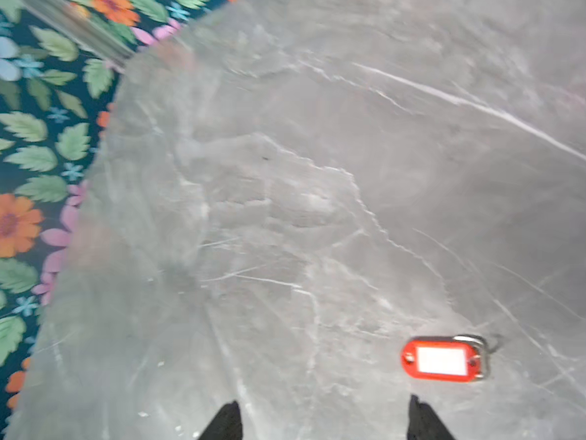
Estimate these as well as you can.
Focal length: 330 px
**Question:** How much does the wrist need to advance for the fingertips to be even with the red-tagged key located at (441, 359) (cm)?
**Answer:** Something like 9.2 centimetres.

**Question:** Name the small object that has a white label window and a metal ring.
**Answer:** A key tag

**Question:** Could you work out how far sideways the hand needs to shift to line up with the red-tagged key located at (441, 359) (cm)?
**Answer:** Probably 7.7 centimetres right.

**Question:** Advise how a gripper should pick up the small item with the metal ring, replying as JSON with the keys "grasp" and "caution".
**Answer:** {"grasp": "Pinch the flat tag across its narrow sides, close to the surface", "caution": "It lies flat and thin, so approach slowly and avoid snagging the ring"}

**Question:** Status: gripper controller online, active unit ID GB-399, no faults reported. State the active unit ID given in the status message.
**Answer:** The active unit ID is GB-399.

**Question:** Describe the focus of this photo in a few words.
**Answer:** Slightly soft and blurry

